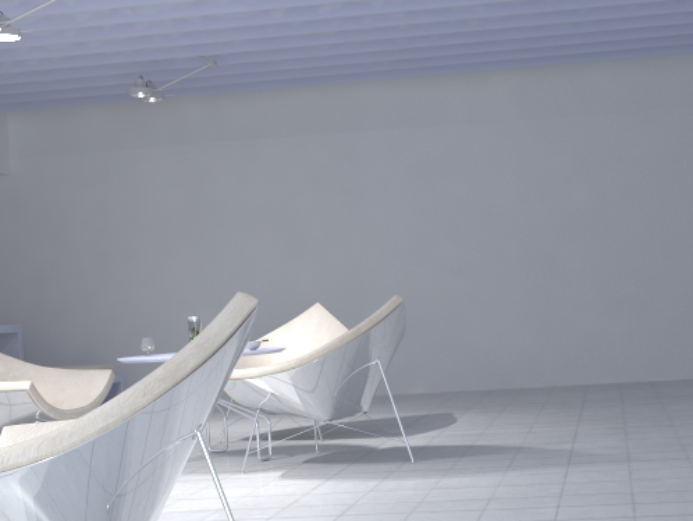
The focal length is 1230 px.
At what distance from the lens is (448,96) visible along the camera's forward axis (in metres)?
9.87

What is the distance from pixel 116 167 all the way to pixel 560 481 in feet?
21.6

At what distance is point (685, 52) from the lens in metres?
9.05

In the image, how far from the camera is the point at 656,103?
9.52m

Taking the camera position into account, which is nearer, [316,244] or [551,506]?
[551,506]

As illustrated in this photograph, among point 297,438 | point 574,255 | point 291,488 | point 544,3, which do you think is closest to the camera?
point 291,488

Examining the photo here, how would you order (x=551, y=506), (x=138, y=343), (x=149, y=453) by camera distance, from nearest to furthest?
(x=149, y=453) → (x=551, y=506) → (x=138, y=343)

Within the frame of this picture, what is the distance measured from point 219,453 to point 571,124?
4511 mm

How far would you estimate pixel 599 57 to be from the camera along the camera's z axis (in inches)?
362

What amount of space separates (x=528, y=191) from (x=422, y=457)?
4420 mm

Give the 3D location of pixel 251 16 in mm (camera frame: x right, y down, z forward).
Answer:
(-568, -1471, 7564)

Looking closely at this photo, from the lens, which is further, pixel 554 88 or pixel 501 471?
pixel 554 88

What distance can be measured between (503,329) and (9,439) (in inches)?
273

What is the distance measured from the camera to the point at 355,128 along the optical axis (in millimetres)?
10022

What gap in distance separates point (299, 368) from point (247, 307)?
2.75 meters

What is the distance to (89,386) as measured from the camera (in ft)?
21.2

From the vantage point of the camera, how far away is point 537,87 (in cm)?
973

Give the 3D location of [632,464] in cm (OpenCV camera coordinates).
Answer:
(117, 83, 496)

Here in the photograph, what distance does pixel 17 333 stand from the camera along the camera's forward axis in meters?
10.1

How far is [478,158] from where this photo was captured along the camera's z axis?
9808mm

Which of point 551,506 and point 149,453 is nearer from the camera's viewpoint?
point 149,453

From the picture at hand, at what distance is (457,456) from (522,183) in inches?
175

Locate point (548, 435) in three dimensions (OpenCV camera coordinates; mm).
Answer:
(1034, 893, 6227)
